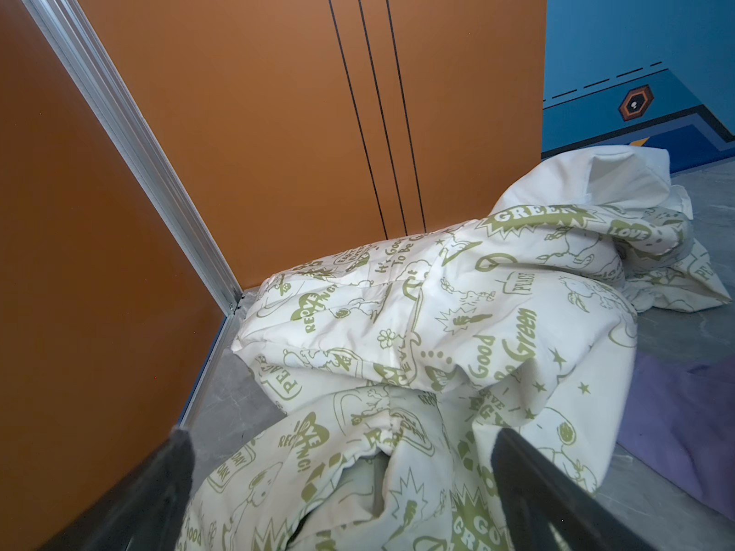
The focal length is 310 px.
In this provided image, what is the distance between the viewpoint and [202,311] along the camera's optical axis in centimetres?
62.6

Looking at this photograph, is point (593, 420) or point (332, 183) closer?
point (593, 420)

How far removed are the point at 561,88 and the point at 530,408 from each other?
50.4 centimetres

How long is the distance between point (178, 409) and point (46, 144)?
404 millimetres

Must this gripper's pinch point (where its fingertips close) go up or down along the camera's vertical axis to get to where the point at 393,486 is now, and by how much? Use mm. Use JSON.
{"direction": "down", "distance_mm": 46}

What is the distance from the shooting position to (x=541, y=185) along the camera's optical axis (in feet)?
0.979

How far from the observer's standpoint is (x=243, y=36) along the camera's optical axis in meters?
0.471

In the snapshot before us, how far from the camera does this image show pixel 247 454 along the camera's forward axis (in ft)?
0.810

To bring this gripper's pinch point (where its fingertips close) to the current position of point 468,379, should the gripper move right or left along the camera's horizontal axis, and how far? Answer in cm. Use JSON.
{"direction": "right", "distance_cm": 6.9}

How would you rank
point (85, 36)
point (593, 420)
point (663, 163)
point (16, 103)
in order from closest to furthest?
point (593, 420) → point (663, 163) → point (16, 103) → point (85, 36)

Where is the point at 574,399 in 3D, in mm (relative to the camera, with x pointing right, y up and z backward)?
(150, -85, -235)

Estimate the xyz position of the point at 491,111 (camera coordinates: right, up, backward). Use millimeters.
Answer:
(201, 252, -515)

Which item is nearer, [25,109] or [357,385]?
[357,385]

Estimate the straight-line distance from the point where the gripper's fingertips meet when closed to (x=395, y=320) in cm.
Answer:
14.4

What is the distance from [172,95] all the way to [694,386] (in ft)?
2.514

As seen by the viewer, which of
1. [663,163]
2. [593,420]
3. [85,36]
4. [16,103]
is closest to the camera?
[593,420]

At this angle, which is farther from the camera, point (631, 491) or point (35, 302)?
point (35, 302)

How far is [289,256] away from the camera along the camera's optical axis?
2.212ft

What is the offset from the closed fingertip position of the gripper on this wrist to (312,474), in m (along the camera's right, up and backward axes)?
(-0.024, -0.052, -0.073)

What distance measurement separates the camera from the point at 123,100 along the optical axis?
1.662 ft

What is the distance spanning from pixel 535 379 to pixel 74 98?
0.688 metres

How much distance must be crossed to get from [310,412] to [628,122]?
63.8 cm

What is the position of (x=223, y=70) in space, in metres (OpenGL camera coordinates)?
(-0.240, 0.318, -0.494)

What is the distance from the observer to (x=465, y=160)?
556mm

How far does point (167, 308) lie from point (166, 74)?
14.76 inches

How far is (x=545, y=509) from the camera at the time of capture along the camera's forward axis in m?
0.076

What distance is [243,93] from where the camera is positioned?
1.677 ft
